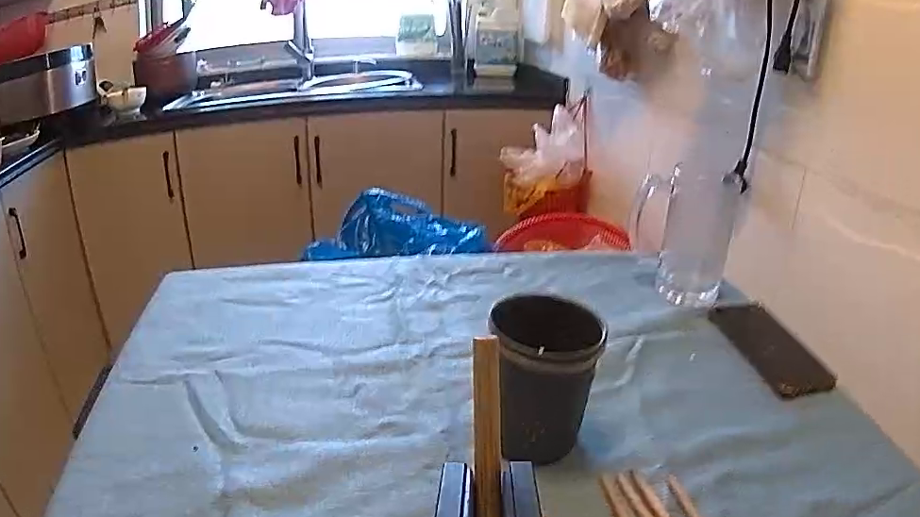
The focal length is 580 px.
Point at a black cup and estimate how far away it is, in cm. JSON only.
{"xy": [532, 367], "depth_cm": 37.0}
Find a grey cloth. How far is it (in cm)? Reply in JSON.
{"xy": [281, 418], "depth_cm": 44.0}
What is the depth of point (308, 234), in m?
1.554
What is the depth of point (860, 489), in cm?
39.4
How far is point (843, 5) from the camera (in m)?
0.553
